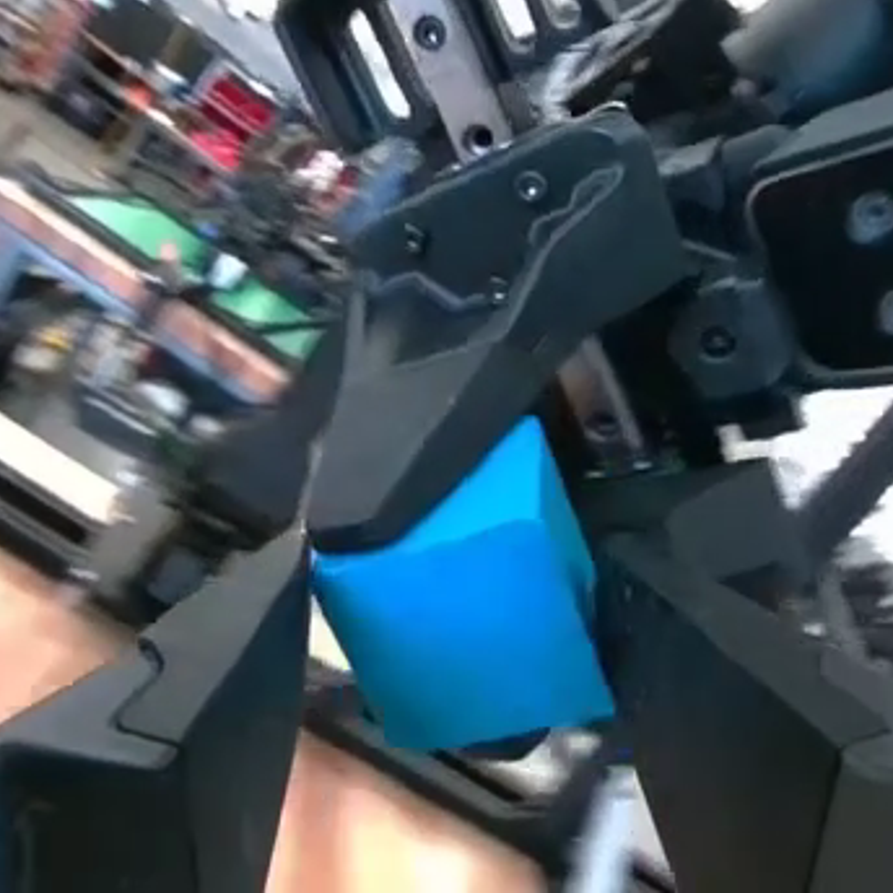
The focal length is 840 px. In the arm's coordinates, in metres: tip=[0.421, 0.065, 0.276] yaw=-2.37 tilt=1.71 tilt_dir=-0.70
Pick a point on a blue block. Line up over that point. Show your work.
Blue block: pixel (455, 608)
Where the gripper would land: (467, 580)
Gap right in the picture: about 0.000 m
Gap up in the picture: about -0.006 m
Picture right, in the arm's axes = (cos(yaw), sin(yaw)) = (cos(-2.37), sin(-2.37)) = (-0.717, -0.697)
Picture up, in the arm's axes = (-sin(yaw), cos(yaw)) = (0.697, -0.717)
Move = gap right * picture right + gap up * picture up = 0.000 * (-0.717, -0.697) + (-0.006) * (0.697, -0.717) = (-0.004, 0.004) m
Target = tip + move = (0.421, 0.065) + (-0.004, 0.004) = (0.417, 0.069) m
Length of the move = sqrt((-0.004)^2 + 0.004^2) = 0.006 m
Lined up already (within 0.02 m)? 0.006 < 0.02, so yes
